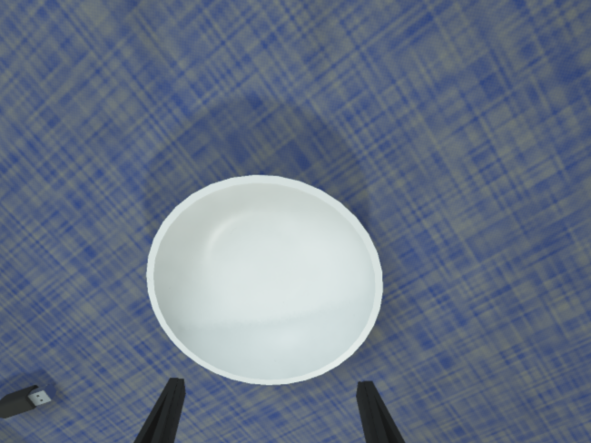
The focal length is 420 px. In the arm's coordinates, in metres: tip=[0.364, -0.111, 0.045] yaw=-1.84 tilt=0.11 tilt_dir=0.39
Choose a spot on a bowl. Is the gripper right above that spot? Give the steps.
Bowl: at (264, 280)
Spot straight below the gripper: (283, 266)
Error right in the image ≈ -0.009 m
Error up in the image ≈ -0.008 m
Image right, in the arm's axes = (cos(yaw), sin(yaw)) = (cos(-1.84), sin(-1.84)) = (-0.266, -0.964)
Image up, in the arm's axes = (-sin(yaw), cos(yaw)) = (0.964, -0.266)
Move = error right × image right + error up × image up = -0.009 × (-0.266, -0.964) + (-0.008) × (0.964, -0.266) = (-0.005, 0.011) m
Goal = tip + move = (0.364, -0.111) + (-0.005, 0.011) = (0.359, -0.100) m
Length of the move = √((-0.005)² + 0.011²) = 0.012 m
Lined up (within 0.02 m)? 0.012 < 0.02, so yes
